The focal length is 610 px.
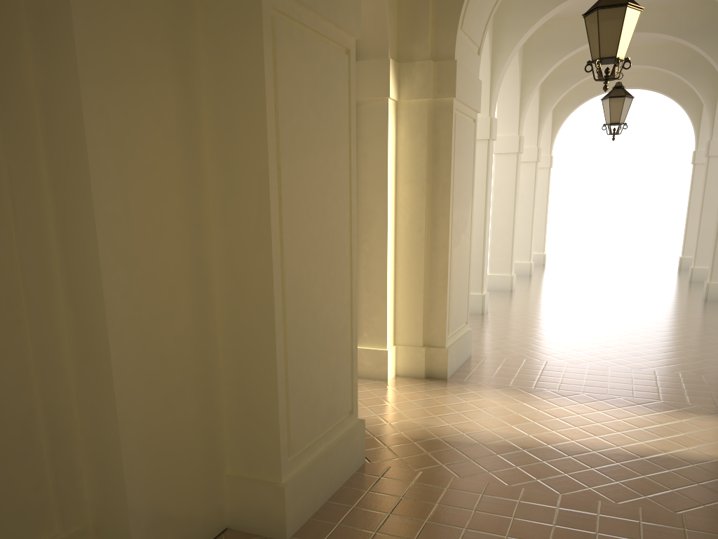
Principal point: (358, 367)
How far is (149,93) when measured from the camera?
3424mm

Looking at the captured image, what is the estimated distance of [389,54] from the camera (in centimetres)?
735

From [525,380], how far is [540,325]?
408 cm

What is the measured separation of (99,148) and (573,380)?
267 inches

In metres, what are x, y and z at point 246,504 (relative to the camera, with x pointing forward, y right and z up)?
(4.45, -0.82, -0.99)

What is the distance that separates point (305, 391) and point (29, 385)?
1865mm

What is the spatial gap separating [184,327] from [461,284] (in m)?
5.70

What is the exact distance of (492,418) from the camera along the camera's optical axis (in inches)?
270

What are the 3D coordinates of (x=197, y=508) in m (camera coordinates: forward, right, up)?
(4.20, -1.11, -0.96)

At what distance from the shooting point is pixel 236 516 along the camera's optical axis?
14.8 feet

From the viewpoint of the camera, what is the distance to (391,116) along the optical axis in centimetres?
761

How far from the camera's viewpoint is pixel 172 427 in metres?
3.88

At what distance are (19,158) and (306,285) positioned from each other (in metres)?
1.94

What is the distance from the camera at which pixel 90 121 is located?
10.1 ft

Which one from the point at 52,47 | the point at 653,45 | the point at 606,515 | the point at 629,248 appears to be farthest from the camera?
the point at 629,248

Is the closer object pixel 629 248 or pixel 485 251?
pixel 485 251

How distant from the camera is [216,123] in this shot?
3.87 m

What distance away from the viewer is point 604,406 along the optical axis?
23.8 ft

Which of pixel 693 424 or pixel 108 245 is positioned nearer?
pixel 108 245

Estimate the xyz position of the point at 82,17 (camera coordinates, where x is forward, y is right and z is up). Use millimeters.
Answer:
(2964, -1335, 1686)

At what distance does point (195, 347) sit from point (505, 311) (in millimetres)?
10596

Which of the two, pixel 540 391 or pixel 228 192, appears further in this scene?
pixel 540 391

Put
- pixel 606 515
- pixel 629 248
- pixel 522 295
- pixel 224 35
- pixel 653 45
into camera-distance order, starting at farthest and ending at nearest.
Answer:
pixel 629 248, pixel 653 45, pixel 522 295, pixel 606 515, pixel 224 35
